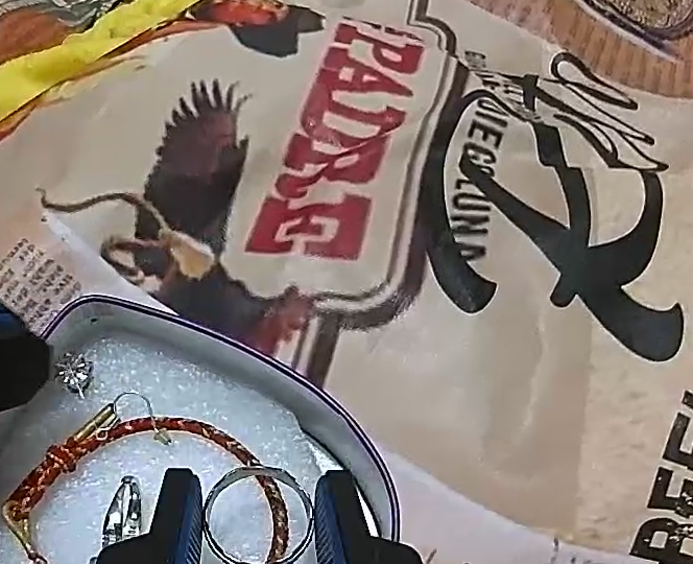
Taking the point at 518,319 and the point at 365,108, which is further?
the point at 365,108

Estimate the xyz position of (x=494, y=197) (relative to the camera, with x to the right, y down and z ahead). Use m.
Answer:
(0.050, -0.029, 0.214)

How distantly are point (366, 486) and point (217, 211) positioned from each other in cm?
11.4

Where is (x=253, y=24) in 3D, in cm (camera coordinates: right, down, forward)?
(-3.6, -10.9, 25.5)

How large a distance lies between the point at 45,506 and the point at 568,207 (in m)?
0.18

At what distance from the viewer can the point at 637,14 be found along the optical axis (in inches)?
16.27

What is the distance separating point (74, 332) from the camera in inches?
5.99

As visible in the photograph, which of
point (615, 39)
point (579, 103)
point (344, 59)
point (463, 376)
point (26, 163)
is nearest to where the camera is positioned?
point (463, 376)

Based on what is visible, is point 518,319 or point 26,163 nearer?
point 518,319

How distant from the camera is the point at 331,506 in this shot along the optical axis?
0.11 m

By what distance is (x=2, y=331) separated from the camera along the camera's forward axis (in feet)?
0.39

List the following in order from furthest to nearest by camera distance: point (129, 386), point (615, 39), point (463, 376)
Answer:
1. point (615, 39)
2. point (463, 376)
3. point (129, 386)

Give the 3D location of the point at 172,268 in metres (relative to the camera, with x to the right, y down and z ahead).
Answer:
(-0.055, -0.005, 0.201)

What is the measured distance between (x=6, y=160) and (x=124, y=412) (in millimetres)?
141

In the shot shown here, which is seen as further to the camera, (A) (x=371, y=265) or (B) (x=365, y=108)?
(B) (x=365, y=108)

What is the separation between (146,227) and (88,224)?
1.9cm

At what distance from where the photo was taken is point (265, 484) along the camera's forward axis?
143 mm

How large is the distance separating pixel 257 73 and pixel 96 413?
149mm

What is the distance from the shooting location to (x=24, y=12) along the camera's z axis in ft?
2.06

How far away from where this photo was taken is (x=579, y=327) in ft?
0.62

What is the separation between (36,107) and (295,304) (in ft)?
0.49

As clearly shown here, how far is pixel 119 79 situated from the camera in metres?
0.23

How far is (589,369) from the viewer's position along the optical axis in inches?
7.20
